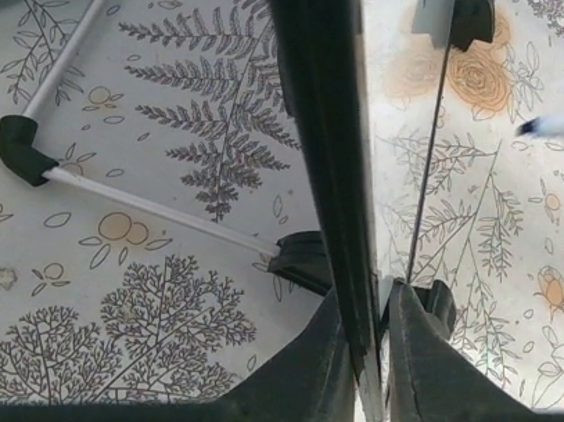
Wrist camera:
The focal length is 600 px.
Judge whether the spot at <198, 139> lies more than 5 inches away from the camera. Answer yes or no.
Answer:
yes
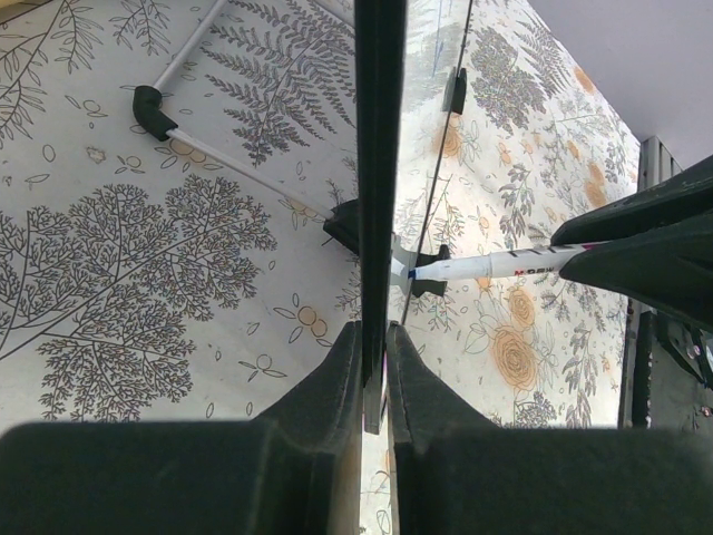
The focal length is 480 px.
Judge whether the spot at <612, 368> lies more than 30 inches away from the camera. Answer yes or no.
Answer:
no
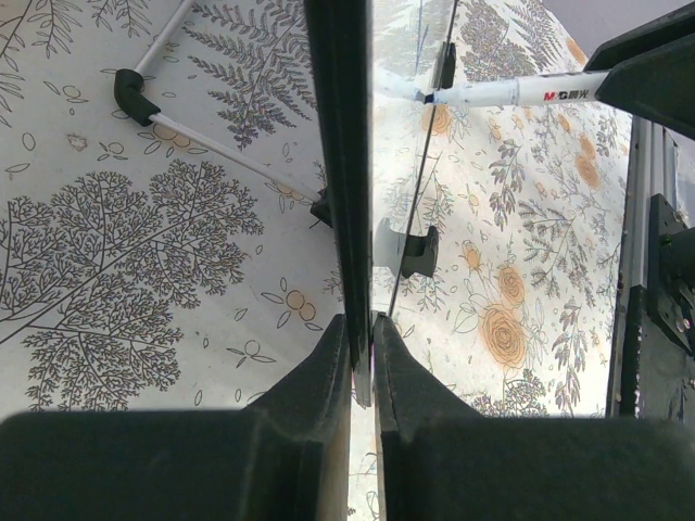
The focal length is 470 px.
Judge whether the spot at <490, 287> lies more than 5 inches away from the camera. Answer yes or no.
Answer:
yes
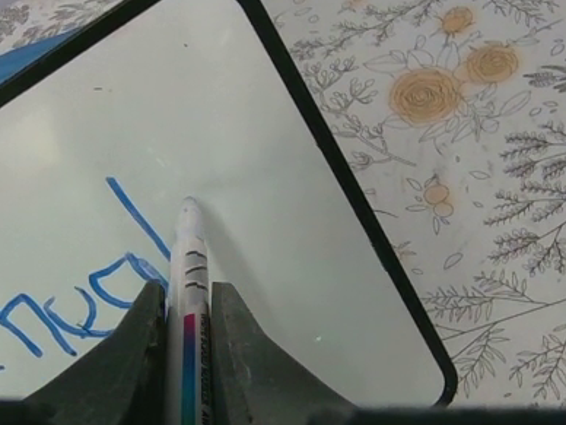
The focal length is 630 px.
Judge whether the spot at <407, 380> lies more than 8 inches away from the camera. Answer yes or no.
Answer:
yes
